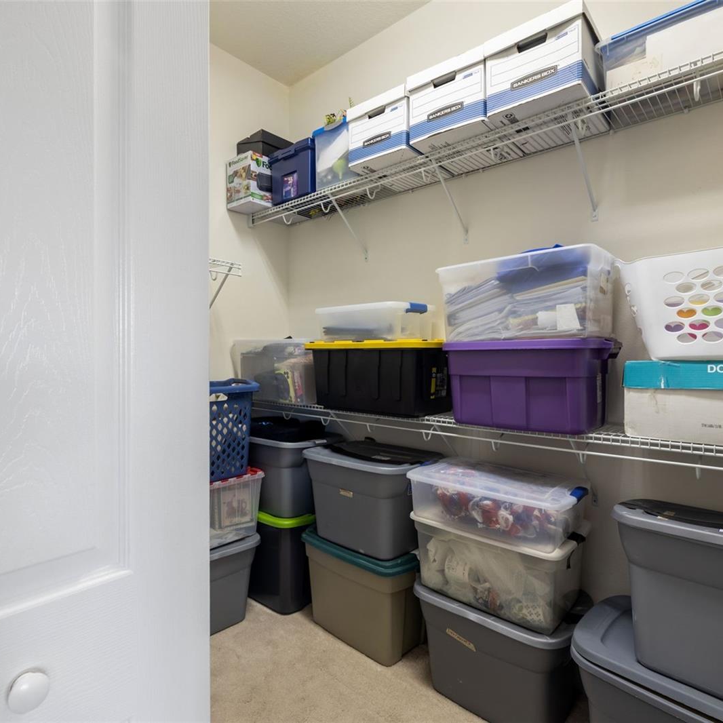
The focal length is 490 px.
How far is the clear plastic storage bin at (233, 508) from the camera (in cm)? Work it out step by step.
Opposite edges: (260, 469), (211, 548)
Real span ≈ 37.7 cm
Span in pixels = √((260 - 211)² + (548 - 469)²) = 93 px
Depth = focal length · real span / span in pixels = 490 · 37.7 / 93 = 198.6 cm
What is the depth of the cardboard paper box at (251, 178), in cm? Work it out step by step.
Opposite edges: (248, 151), (248, 214)
Real span ≈ 30.4 cm
Span in pixels = 214 - 151 = 63 px
Depth = focal length · real span / span in pixels = 490 · 30.4 / 63 = 236.4 cm
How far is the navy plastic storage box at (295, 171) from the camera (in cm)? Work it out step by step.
Opposite edges: (311, 138), (272, 205)
Real span ≈ 36.3 cm
Span in pixels = √((311 - 272)² + (205 - 138)²) = 78 px
Depth = focal length · real span / span in pixels = 490 · 36.3 / 78 = 228.0 cm
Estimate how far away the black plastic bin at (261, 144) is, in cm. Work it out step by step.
Opposite edges: (238, 141), (292, 145)
Real span ≈ 26.8 cm
Span in pixels = √((292 - 238)² + (145 - 141)²) = 54 px
Depth = focal length · real span / span in pixels = 490 · 26.8 / 54 = 243.2 cm
